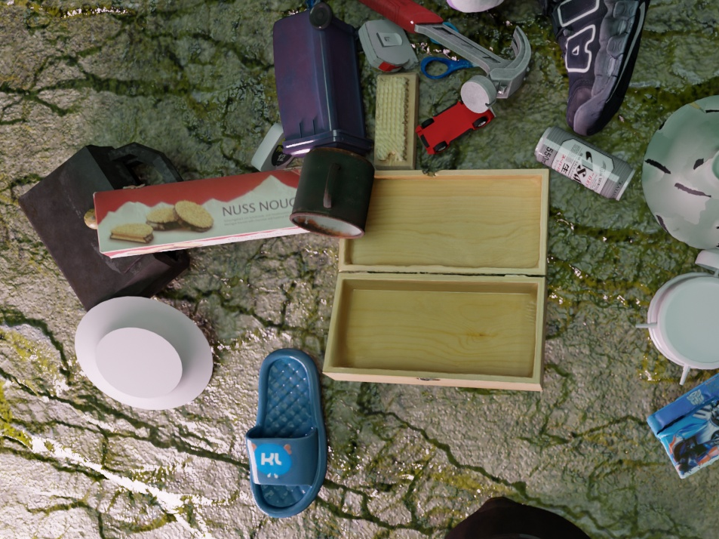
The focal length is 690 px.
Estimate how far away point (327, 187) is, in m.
0.727
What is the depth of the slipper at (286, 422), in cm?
86.0
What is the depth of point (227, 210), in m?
0.800
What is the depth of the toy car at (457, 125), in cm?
81.2
